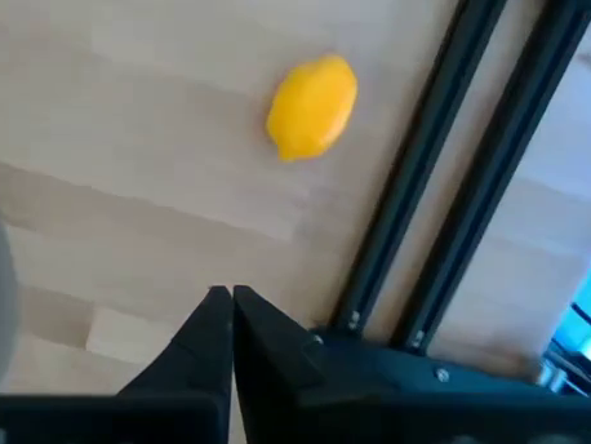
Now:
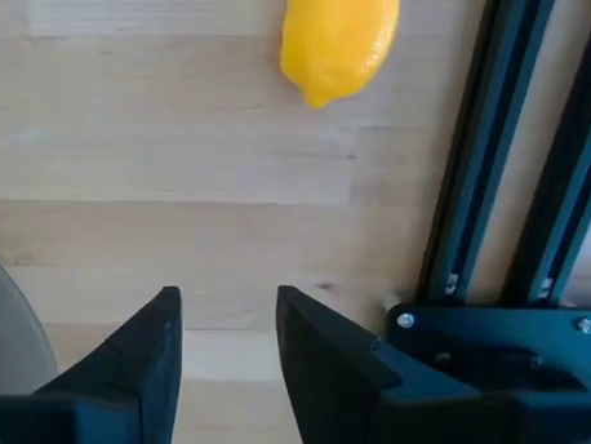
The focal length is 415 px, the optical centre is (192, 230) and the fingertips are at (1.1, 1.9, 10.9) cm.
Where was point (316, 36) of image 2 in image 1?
[294, 110]
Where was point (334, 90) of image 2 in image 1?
[300, 151]
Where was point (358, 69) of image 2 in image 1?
[318, 140]
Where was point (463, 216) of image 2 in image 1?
[370, 269]
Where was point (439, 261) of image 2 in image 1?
[348, 301]
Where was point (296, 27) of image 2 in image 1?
[282, 101]
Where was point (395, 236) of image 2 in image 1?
[319, 275]
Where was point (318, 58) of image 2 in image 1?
[292, 126]
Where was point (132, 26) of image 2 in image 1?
[166, 66]
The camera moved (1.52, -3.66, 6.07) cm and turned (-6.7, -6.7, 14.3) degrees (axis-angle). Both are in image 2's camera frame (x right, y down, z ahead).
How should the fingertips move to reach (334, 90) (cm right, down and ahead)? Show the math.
Same point in image 1: (300, 151)
Lens distortion: small
Without the rotation = (300, 151) rotated by (6.7, 6.7, -14.3) degrees = (327, 63)
Shift in y = 63 − 90 = -27 px
Pixels from centre = 63 − 230 = -167 px
Depth = (focal length × move down − pixels from centre × move ahead) / shift = (415 × (-3.66) − (-167) × 6.07) / (-27) = (-1518.9 − (-1013.69)) / (-27) = -505.21 / (-27) = 18.7 cm
Right of the camera = (x − centre x) × depth / focal length = (334 − 192) × 18.7 / 415 = 6.4 cm
Down from the camera = (y − centre y) × depth / focal length = (90 − 230) × 18.7 / 415 = -6.3 cm
Offset = (right, down, depth) − fingertips = (6.4, -6.3, 18.7) − (1.1, 1.9, 10.9) = (5.3, -8.2, 7.8) cm
Is that point where the fingertips would close? no
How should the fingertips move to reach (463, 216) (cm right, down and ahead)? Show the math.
Same point in image 1: (370, 269)
Lens distortion: small
Without the rotation = (370, 269) rotated by (6.7, 6.7, -14.3) degrees = (429, 167)
Shift in y = 167 − 216 = -49 px
Pixels from centre = 167 − 230 = -63 px
Depth = (focal length × move down − pixels from centre × move ahead) / shift = (415 × (-3.66) − (-63) × 6.07) / (-49) = (-1518.9 − (-382.41)) / (-49) = -1136.49 / (-49) = 23.2 cm
Right of the camera ≈ 15.3 cm
Down from the camera ≈ -0.8 cm
Offset = (right, down, depth) − fingertips = (15.3, -0.8, 23.2) − (1.1, 1.9, 10.9) = (14.2, -2.7, 12.3) cm
Is that point where the fingertips would close? no
